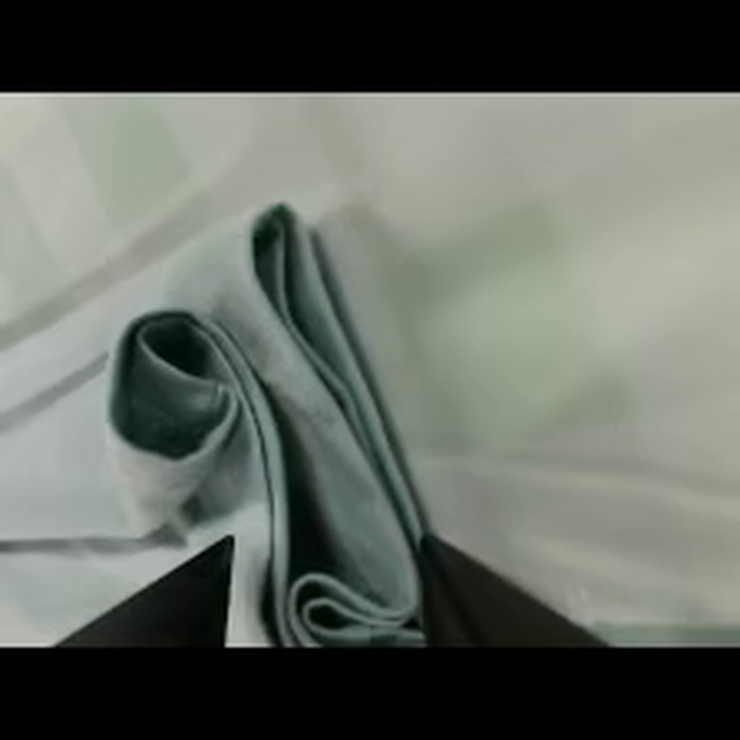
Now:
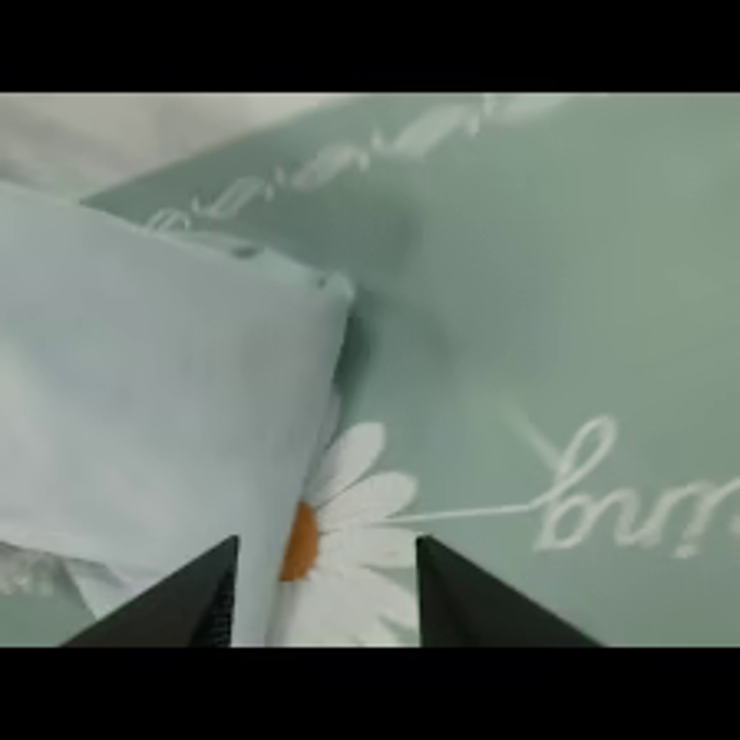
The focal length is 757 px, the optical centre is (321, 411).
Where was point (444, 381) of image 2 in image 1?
out of view
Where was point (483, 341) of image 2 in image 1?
out of view
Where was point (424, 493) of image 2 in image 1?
out of view
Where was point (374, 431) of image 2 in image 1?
out of view
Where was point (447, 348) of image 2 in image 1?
out of view
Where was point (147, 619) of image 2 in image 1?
on the gripper
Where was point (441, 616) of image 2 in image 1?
on the gripper
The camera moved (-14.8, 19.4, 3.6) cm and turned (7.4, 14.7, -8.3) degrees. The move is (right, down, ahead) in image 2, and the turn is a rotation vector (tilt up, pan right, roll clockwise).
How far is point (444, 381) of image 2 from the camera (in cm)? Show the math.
Same point in image 1: out of view, so can't triangulate
Depth by eye ≈ 24.9 cm
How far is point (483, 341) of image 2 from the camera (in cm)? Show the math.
Same point in image 1: out of view, so can't triangulate
Depth by eye ≈ 24.0 cm
